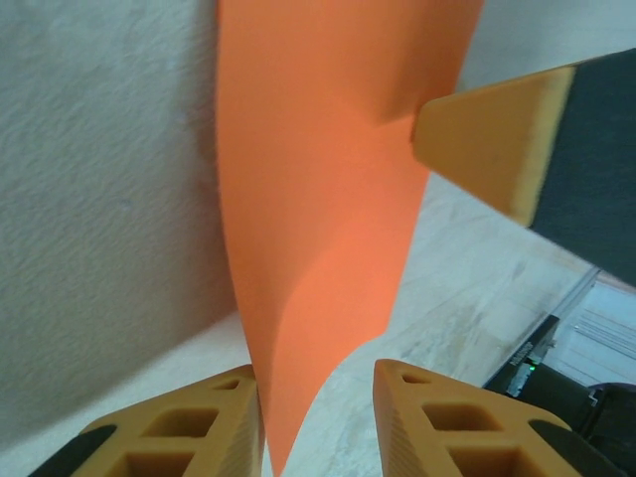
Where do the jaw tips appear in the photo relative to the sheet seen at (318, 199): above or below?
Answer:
Below.
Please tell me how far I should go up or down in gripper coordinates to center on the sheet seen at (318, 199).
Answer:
Up: 32 millimetres.
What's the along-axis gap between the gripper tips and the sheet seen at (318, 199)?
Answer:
Around 37 millimetres.
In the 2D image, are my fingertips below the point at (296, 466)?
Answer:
No.
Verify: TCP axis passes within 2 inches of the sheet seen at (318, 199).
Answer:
Yes.
